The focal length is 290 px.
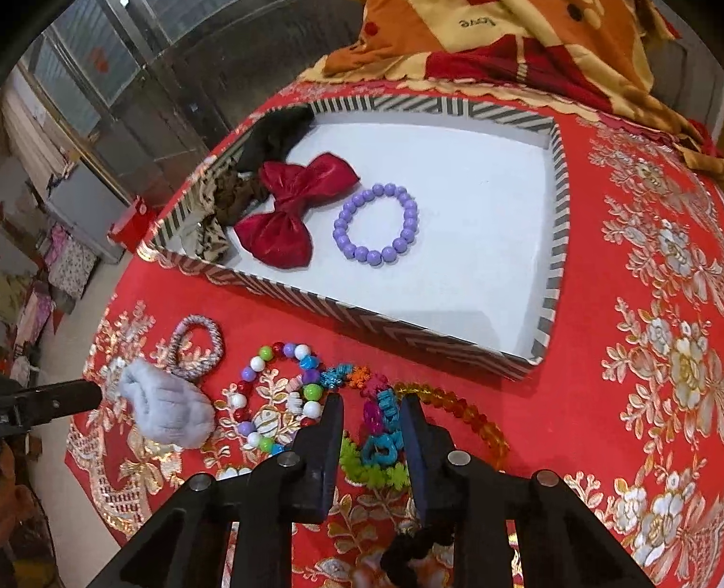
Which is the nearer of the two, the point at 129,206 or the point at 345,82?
the point at 345,82

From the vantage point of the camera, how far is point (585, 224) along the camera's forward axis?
0.172 meters

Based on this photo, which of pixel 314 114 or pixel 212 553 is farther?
pixel 314 114

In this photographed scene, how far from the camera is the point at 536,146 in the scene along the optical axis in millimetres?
215

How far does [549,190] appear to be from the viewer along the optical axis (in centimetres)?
18.2

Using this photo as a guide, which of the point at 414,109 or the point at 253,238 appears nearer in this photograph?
the point at 253,238

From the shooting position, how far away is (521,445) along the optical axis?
119 millimetres

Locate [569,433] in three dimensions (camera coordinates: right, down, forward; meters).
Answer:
(0.111, 0.070, 0.113)

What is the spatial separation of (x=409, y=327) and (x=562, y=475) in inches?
4.54

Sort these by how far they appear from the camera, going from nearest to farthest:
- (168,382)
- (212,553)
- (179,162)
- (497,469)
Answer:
(212,553)
(497,469)
(168,382)
(179,162)

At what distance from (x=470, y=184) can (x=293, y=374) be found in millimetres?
187

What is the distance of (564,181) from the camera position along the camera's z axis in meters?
0.147

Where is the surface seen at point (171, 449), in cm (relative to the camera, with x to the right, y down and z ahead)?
(-14.6, 11.2, 16.3)

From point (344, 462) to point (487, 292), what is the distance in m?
0.123

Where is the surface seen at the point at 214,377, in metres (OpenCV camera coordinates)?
(-0.105, 0.056, 0.183)

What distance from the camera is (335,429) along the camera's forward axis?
0.087 m

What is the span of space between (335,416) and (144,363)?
155 mm

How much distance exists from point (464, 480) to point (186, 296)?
258 mm

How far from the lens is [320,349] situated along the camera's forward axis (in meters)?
0.173

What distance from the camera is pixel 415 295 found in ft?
0.565

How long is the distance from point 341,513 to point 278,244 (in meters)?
0.178

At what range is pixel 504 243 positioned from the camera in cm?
17.4

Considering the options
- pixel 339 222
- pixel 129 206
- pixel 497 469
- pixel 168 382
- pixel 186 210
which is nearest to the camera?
pixel 497 469
